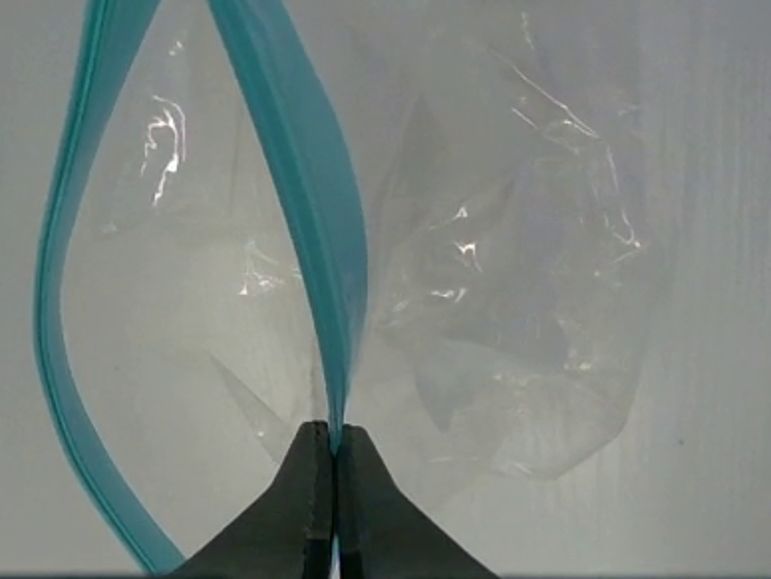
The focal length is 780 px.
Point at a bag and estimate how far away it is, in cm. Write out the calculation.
Location: (350, 156)
Edges: (46, 213), (664, 213)
Apparent size = 664 - 46 = 618 px
Actual size ≈ 22.0 cm
Distance from the camera = focal length * actual size / apparent size = 780 * 22.0 / 618 = 27.8 cm
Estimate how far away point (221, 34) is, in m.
0.258
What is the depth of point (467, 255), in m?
0.268
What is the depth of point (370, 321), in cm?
28.3
